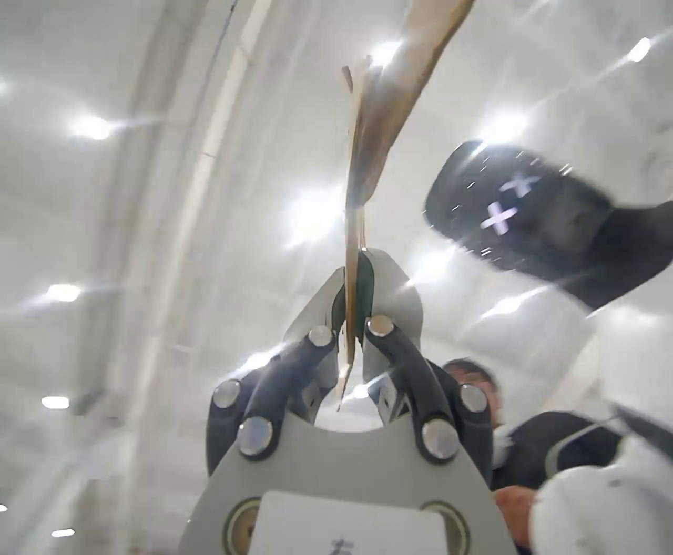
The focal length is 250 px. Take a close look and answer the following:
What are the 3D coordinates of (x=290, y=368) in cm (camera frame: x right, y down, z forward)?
(-1.7, 3.2, 7.6)

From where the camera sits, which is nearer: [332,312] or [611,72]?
[332,312]

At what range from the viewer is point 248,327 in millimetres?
4284

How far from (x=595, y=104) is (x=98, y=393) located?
8886 millimetres

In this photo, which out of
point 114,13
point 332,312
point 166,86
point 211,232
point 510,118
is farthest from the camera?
point 211,232

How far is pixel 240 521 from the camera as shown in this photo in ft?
0.15

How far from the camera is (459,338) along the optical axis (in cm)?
410.5

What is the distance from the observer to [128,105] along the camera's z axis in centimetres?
237.7

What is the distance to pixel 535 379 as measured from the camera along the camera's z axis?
13.630ft

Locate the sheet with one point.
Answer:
(368,142)

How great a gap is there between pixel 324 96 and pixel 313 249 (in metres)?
2.08

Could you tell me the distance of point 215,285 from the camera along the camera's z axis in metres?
4.10

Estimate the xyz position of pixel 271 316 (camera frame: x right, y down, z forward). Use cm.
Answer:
(-125.9, 88.0, 417.0)

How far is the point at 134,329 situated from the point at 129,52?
412.9cm

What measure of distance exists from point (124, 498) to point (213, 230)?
5.29m

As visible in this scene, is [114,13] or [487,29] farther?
[487,29]

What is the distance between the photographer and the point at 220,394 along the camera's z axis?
0.07 meters

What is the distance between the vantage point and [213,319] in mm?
4313
